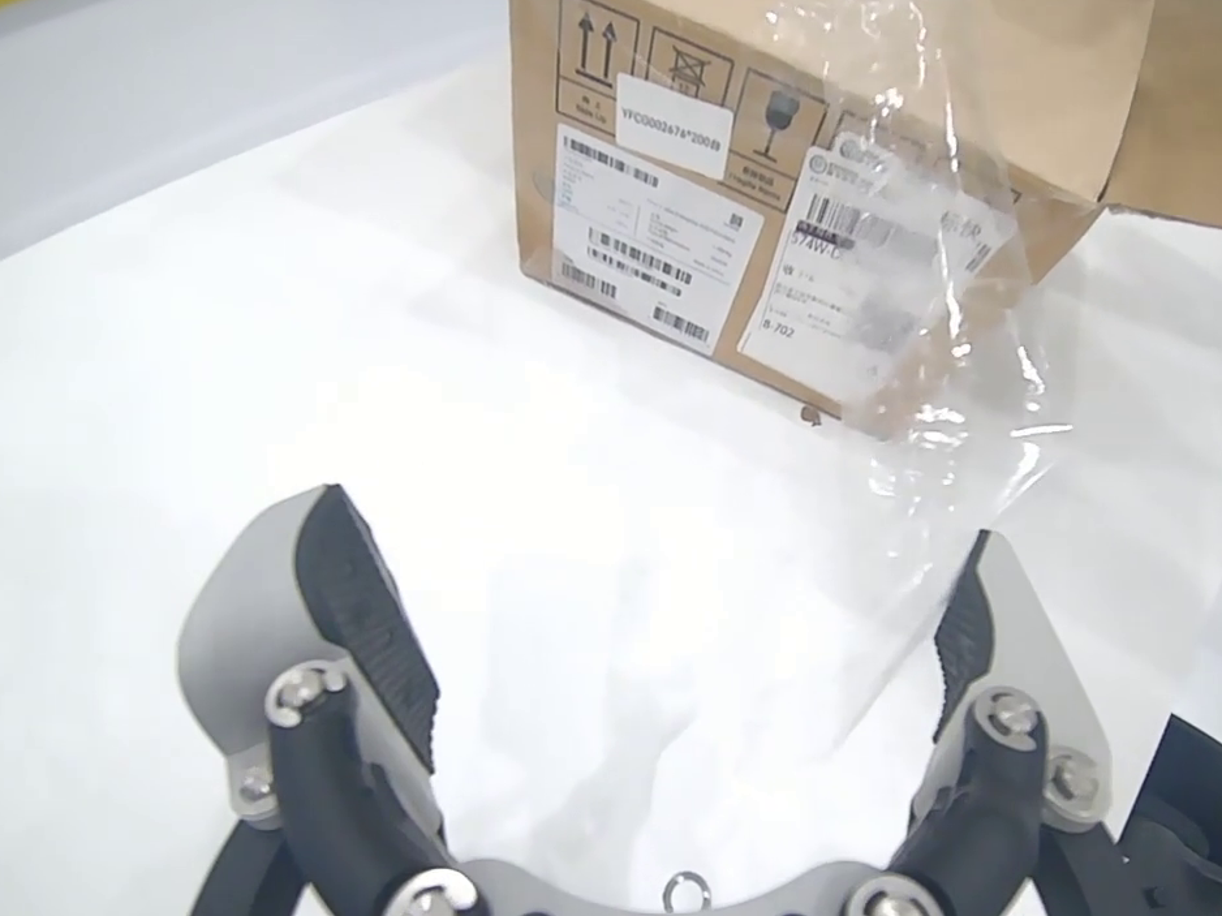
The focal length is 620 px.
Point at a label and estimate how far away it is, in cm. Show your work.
Pixel: (641, 236)
Endpoints: (554, 201), (736, 285)
Size in the image = sqrt((736 - 554)^2 + (285 - 201)^2) = 200 px
Physical size: about 10.0 cm
Depth = focal length * physical size / size in the image = 620 * 10.0 / 200 = 31.0 cm
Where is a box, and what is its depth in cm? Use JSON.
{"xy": [1134, 84], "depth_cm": 23.7}
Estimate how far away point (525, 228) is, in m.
0.33
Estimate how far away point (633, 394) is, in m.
0.34
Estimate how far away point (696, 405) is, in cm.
34.2
